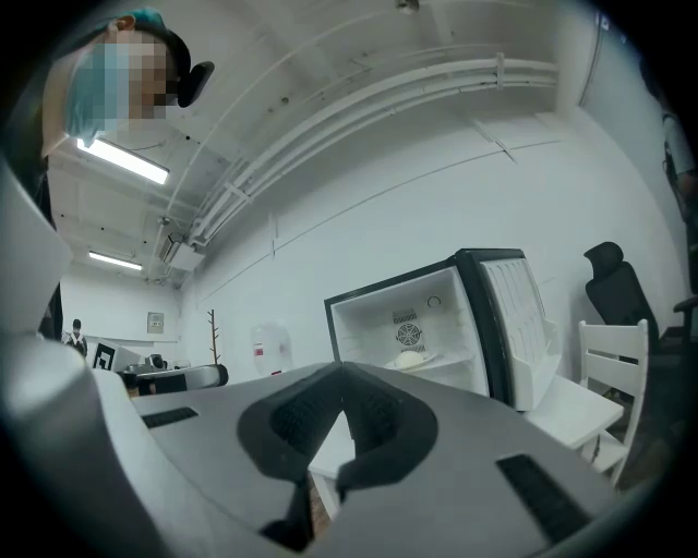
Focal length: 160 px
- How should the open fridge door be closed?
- swing it gently on its hinge
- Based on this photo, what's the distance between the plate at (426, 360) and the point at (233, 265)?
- approximately 2.48 meters
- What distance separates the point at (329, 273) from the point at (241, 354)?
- approximately 1.46 meters
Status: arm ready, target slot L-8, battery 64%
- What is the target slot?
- L-8
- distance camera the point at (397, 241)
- approximately 1.14 meters
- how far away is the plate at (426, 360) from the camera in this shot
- approximately 0.42 meters
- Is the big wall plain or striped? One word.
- plain
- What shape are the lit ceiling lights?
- long, straight bars
